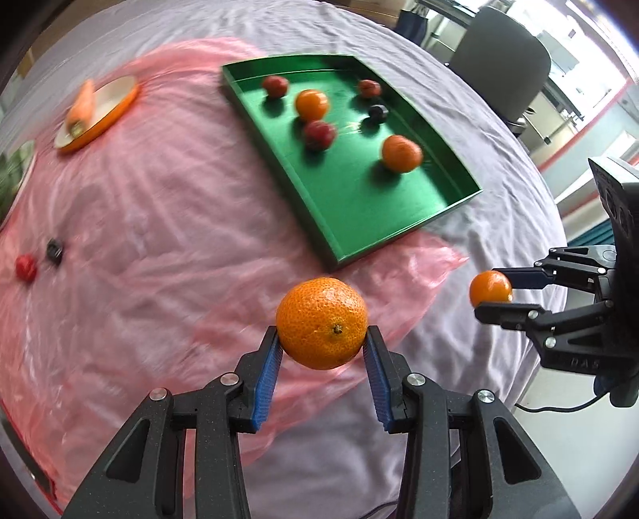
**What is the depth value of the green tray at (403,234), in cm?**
20.3 cm

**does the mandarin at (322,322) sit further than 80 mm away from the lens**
yep

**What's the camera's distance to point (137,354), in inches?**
5.7 in

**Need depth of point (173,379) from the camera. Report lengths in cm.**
14.6 cm

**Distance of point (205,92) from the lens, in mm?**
223 mm

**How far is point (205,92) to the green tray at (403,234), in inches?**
11.5 in

